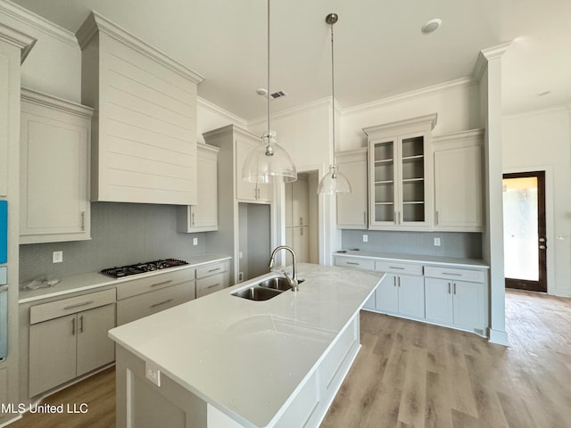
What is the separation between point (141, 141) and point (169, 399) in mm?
2346

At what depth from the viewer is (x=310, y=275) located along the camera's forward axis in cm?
237

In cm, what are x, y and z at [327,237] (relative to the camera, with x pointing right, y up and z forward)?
(67, -38, 376)

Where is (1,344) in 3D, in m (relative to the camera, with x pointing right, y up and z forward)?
(-1.92, -0.88, 1.60)

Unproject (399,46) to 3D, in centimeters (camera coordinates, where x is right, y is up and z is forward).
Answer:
(124, 182, 257)

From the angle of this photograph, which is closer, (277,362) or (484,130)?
(277,362)

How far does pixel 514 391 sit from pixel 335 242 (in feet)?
8.00

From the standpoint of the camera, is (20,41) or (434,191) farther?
(434,191)

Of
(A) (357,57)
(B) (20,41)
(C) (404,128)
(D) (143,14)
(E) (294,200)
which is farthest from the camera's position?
(E) (294,200)

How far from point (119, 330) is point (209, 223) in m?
2.21

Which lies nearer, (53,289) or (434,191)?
(53,289)

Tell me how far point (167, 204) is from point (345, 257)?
103 inches

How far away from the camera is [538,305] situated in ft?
12.1

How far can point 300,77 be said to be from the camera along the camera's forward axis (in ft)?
10.2

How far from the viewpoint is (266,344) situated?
3.74 feet

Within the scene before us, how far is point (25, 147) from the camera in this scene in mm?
1872

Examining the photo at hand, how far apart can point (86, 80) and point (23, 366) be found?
2.53m

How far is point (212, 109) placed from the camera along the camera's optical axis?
3.86 meters

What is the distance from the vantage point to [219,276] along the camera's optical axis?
131 inches

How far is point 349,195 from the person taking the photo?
380cm

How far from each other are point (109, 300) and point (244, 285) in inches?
51.3

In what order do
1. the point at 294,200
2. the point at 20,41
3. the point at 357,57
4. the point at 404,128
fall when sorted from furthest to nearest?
the point at 294,200 > the point at 404,128 > the point at 357,57 > the point at 20,41

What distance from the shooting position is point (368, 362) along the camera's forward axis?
234 centimetres
